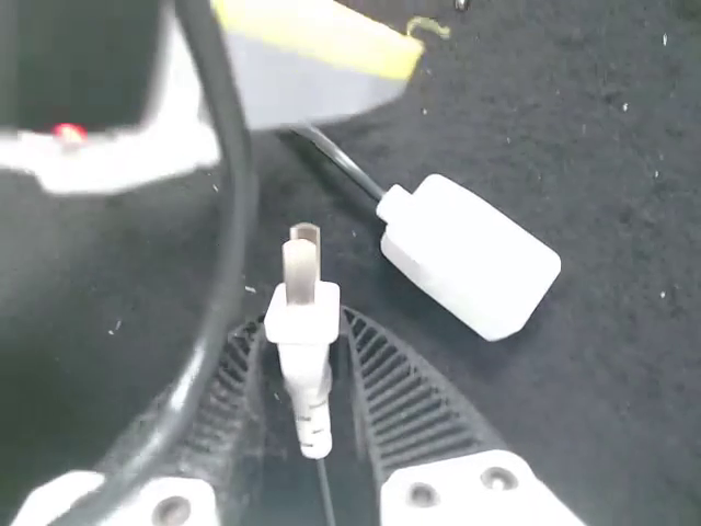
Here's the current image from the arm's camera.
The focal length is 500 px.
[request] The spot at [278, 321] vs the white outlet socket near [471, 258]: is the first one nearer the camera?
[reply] yep
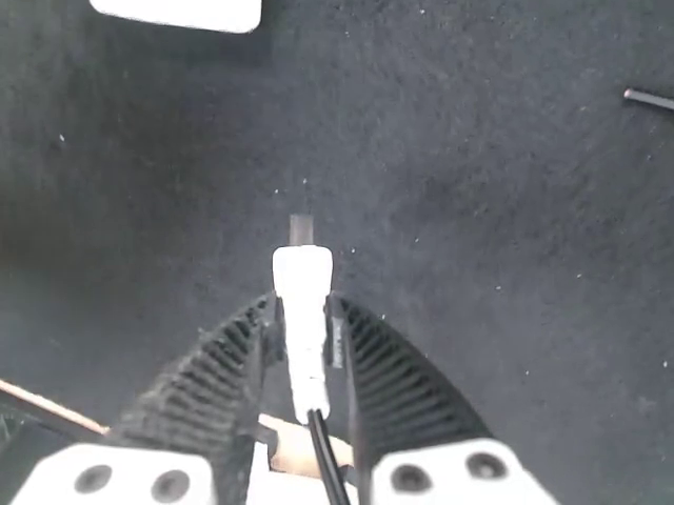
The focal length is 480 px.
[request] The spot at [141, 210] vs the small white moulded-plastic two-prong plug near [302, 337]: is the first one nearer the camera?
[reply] nope
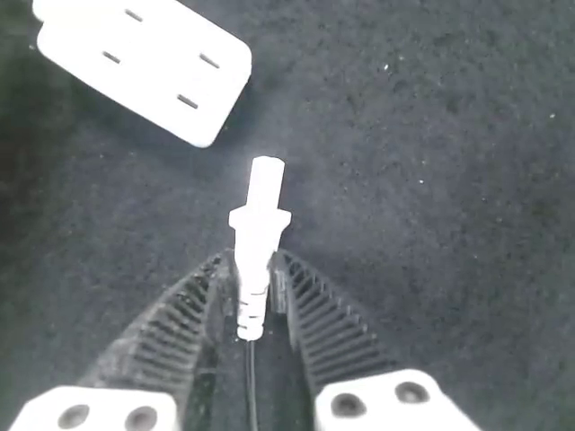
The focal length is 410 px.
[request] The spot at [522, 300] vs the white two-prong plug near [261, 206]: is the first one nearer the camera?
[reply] nope
